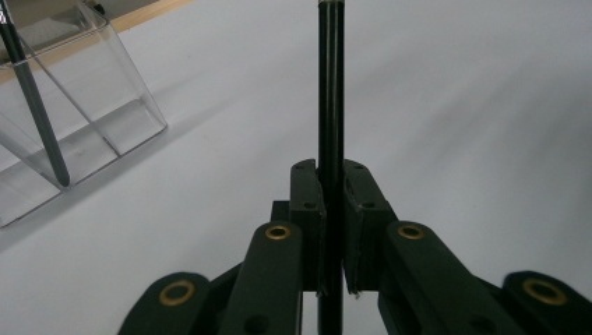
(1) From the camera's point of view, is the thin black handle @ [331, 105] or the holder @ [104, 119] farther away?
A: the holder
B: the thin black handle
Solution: A: the holder
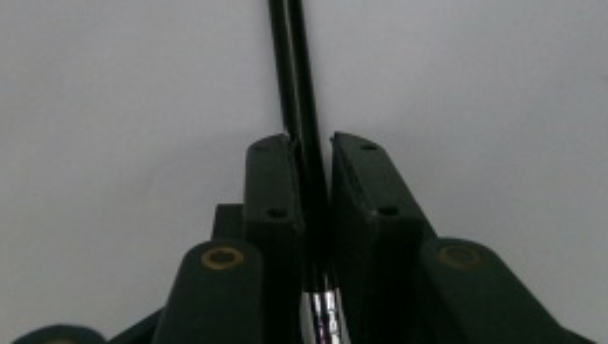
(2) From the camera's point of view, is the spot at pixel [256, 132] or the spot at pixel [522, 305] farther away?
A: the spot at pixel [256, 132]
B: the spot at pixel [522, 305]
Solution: A: the spot at pixel [256, 132]
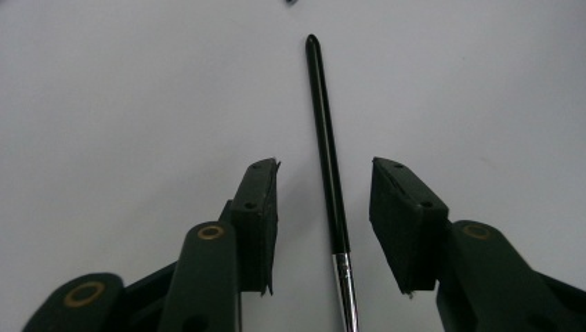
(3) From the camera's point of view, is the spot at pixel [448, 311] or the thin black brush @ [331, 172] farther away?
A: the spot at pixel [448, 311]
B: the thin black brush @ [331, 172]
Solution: B: the thin black brush @ [331, 172]
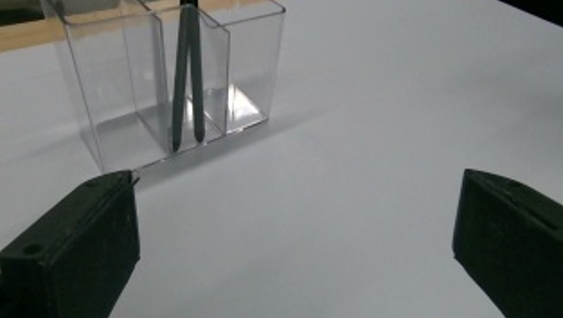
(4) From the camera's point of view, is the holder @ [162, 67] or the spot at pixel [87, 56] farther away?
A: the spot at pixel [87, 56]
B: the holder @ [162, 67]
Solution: B: the holder @ [162, 67]
